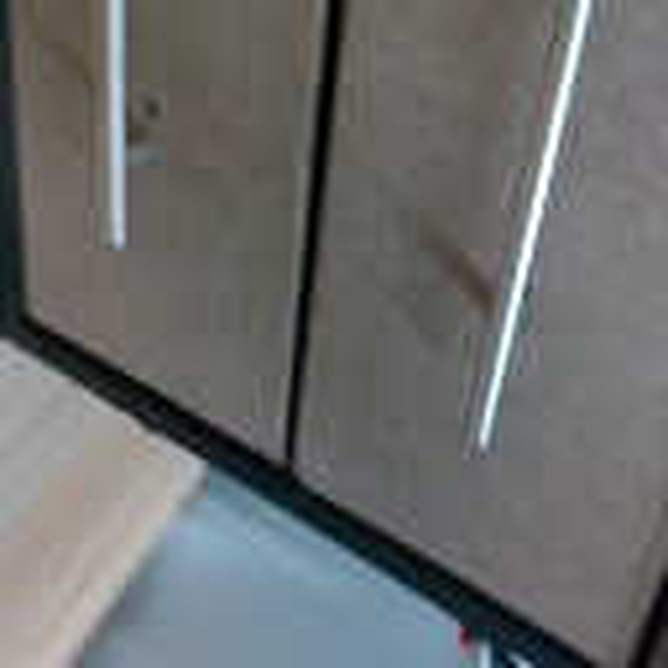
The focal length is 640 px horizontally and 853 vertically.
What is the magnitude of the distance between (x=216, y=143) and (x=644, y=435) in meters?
0.280

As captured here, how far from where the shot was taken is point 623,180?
0.313 m

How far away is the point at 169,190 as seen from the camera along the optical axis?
0.436 metres

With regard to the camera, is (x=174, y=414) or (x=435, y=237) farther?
(x=174, y=414)

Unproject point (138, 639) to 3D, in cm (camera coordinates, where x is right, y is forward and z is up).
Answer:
(-23.4, 77.6, -27.4)

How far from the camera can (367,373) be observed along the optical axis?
40.9cm

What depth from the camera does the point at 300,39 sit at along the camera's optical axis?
0.367 metres

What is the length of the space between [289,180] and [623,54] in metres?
0.189

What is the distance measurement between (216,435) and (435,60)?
0.259 metres

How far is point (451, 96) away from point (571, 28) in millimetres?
65

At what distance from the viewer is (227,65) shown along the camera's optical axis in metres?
0.392

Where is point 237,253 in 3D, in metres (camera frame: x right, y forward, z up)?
(-0.064, 0.428, 0.040)

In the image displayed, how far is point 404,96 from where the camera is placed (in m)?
0.350

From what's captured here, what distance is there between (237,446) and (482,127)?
249 mm

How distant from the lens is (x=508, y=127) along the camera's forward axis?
33.0cm

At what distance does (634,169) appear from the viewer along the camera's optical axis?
30.9cm

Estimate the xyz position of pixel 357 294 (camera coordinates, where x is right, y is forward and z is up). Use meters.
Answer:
(0.014, 0.397, 0.017)

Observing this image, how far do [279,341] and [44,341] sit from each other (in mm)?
214

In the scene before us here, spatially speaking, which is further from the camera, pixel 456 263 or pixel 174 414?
pixel 174 414

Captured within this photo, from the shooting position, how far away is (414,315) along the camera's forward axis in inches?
15.11

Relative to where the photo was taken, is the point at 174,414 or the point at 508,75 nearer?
the point at 508,75
